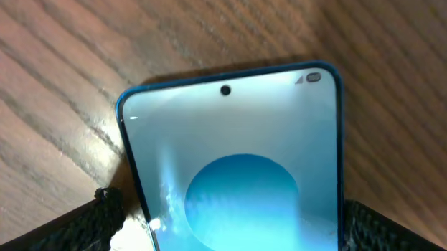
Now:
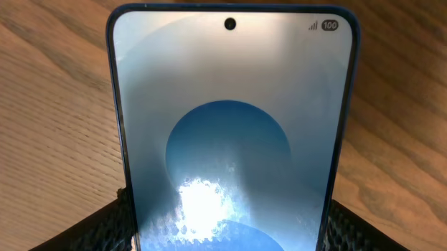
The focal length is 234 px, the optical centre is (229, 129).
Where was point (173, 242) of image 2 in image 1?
out of view
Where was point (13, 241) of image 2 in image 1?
out of view
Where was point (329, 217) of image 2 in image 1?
on the gripper
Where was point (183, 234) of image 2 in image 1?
out of view
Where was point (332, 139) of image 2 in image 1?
moved
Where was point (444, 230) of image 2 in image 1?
out of view
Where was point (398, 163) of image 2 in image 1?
out of view
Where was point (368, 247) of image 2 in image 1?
on the gripper
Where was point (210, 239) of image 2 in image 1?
out of view
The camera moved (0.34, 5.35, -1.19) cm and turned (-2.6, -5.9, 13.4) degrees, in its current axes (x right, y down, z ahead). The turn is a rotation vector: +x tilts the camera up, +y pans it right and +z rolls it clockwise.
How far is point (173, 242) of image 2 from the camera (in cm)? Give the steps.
In image 1: out of view, so can't triangulate
Estimated depth ~ 9.2 cm
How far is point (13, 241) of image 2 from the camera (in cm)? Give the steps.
In image 1: out of view, so can't triangulate
Estimated depth ~ 14.5 cm
